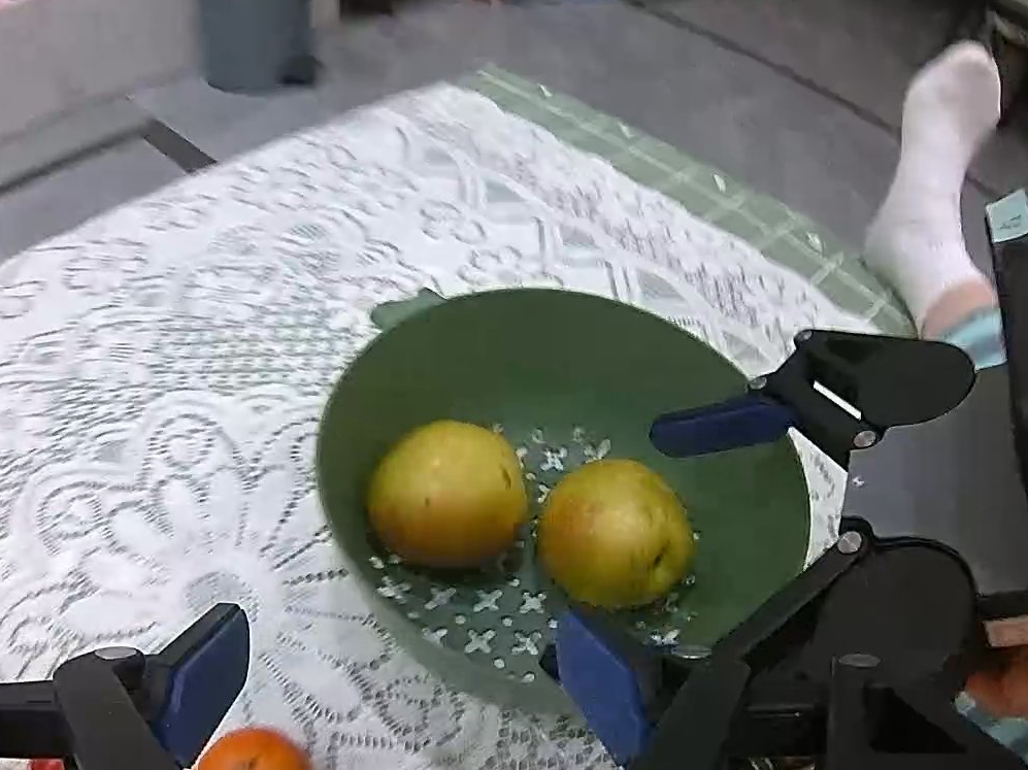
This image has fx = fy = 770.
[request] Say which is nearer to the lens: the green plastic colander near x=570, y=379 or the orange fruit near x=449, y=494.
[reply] orange fruit
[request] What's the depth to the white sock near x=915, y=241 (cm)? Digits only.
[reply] 44.6
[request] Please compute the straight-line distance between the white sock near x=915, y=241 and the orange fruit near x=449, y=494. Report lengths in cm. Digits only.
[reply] 41.3
